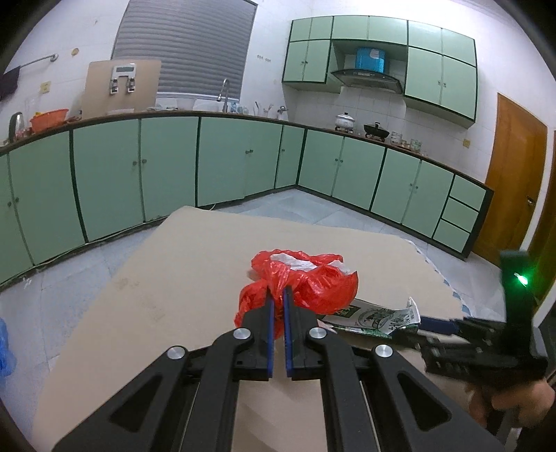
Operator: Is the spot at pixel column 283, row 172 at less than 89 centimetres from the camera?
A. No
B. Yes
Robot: A
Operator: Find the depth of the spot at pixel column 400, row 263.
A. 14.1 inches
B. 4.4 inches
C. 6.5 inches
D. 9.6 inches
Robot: A
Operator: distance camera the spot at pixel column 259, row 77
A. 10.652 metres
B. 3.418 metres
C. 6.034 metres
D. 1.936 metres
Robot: D
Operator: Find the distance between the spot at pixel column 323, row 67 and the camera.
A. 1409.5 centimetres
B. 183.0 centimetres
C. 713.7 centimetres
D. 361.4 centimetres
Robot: B
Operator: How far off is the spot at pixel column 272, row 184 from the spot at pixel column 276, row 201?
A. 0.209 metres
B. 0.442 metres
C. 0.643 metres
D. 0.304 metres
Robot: A
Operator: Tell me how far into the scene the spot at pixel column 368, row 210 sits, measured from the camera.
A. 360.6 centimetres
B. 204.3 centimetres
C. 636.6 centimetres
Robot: B
